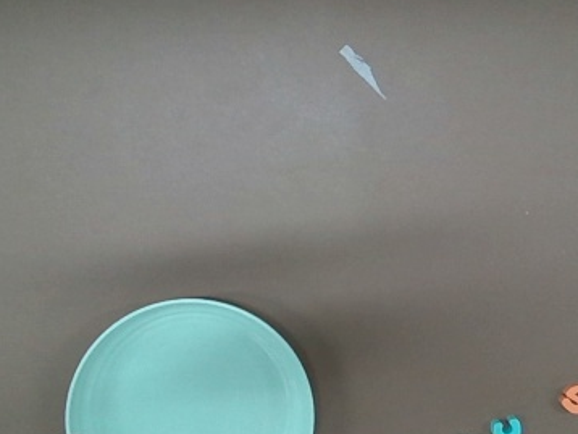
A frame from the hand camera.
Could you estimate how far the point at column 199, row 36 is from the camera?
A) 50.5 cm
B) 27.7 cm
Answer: A
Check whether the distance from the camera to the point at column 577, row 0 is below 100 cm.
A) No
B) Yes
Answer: B
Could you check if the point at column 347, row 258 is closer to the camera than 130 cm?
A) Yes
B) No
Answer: A
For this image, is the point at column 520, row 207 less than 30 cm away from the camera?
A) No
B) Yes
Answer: A
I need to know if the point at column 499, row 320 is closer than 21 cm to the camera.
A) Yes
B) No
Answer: B
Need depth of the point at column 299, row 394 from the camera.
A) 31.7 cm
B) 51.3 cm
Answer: B
